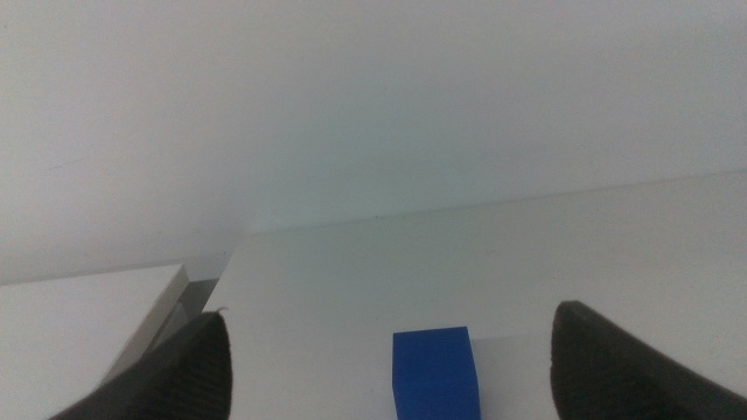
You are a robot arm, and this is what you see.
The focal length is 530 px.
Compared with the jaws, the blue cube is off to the right.
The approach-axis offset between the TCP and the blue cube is 0.157 meters.
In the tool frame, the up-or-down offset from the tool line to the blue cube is 0.137 meters down.
